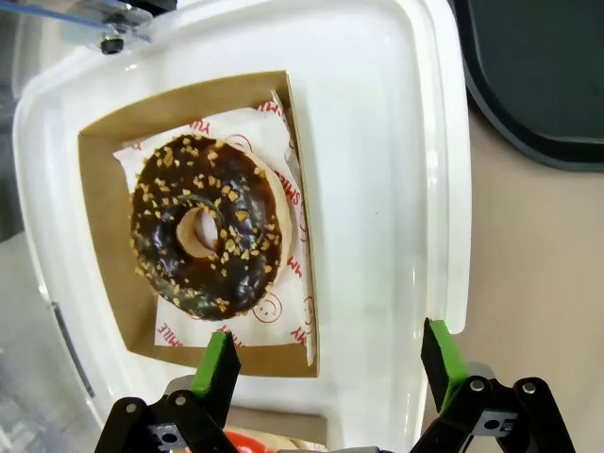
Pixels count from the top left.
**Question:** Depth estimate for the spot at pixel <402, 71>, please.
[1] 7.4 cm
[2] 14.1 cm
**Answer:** [2]

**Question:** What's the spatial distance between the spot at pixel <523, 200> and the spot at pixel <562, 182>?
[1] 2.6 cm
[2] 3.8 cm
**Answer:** [1]

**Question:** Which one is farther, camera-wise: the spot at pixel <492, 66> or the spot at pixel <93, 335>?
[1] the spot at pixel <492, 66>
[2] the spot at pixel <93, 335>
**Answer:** [2]

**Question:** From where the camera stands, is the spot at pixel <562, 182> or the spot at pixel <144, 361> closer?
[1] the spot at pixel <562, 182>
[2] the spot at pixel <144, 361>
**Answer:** [1]

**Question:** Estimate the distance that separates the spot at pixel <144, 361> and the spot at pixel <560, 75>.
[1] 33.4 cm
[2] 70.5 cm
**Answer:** [1]

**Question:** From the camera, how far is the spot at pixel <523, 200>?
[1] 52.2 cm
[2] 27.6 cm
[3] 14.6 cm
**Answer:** [3]

